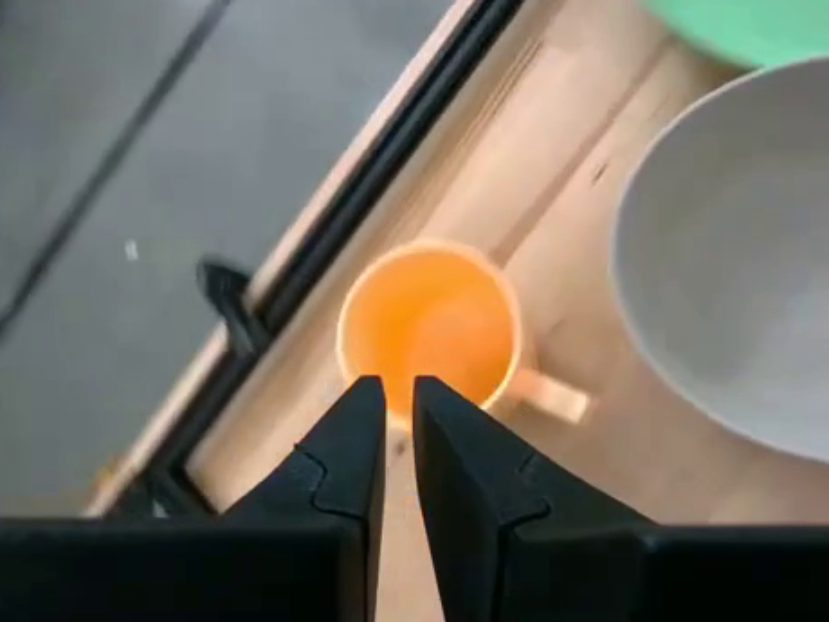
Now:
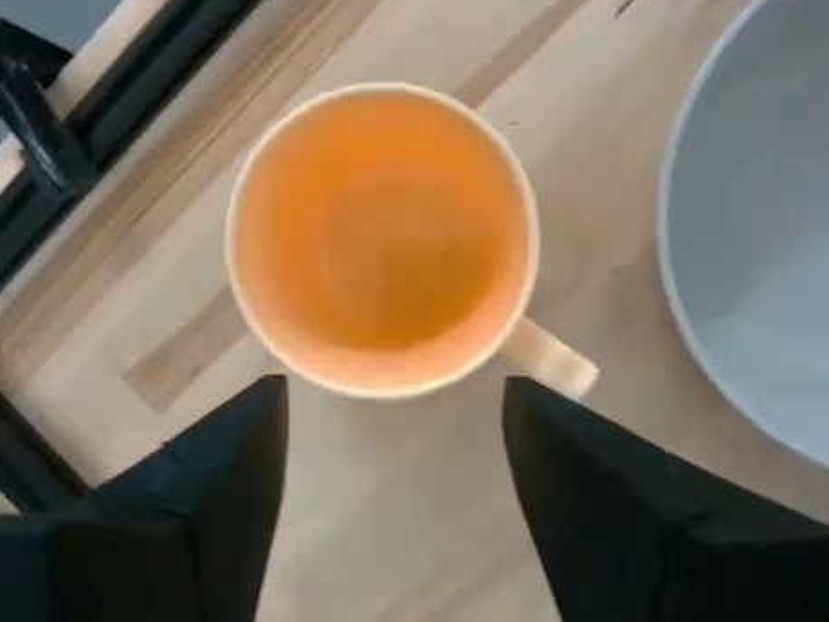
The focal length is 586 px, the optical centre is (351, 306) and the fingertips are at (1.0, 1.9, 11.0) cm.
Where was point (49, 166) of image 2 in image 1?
[243, 337]
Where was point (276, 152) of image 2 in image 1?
[362, 296]
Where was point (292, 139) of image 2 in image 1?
[375, 286]
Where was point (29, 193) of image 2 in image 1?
[229, 358]
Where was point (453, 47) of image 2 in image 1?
[489, 222]
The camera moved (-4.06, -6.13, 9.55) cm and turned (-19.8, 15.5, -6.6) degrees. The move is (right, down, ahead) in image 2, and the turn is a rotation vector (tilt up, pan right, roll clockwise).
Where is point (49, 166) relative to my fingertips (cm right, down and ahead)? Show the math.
Same point in image 1: (243, 337)
Lens distortion: small
Without the rotation = (243, 337) rotated by (19.8, -15.5, 6.6) degrees = (64, 96)
Disparity in y = 96 - 166 = -70 px
Pixels from centre = 96 - 306 = -210 px
Depth = (focal length * move down - pixels from centre * move ahead) / disparity = (586 * (-6.13) - (-210) * 9.55) / (-70) = (-3592.18 - (-2005.5)) / (-70) = -1586.68 / (-70) = 22.7 cm
Right of the camera: about -11.9 cm
Down from the camera: about -5.4 cm
Offset = (right, down, depth) - fingertips = (-11.9, -5.4, 22.7) - (1.0, 1.9, 11.0) = (-12.9, -7.3, 11.7) cm
Is that point where the fingertips would close? no
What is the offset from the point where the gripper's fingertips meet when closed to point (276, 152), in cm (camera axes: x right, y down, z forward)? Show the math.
Same point in image 1: (362, 296)
Lens distortion: small
Without the rotation = (362, 296) rotated by (19.8, -15.5, 6.6) degrees = (208, 70)
Disparity in y = 70 - 152 = -82 px
Pixels from centre = 70 - 306 = -236 px
Depth = (focal length * move down - pixels from centre * move ahead) / disparity = (586 * (-6.13) - (-236) * 9.55) / (-82) = (-3592.18 - (-2253.8)) / (-82) = -1338.38 / (-82) = 16.3 cm
Right of the camera = (x - centre x) * depth / focal length = (276 - 351) * 16.3 / 586 = -2.1 cm
Down from the camera = (y - centre y) * depth / focal length = (152 - 306) * 16.3 / 586 = -4.3 cm
Offset = (right, down, depth) - fingertips = (-2.1, -4.3, 16.3) - (1.0, 1.9, 11.0) = (-3.1, -6.2, 5.3) cm
Is that point where the fingertips would close? no
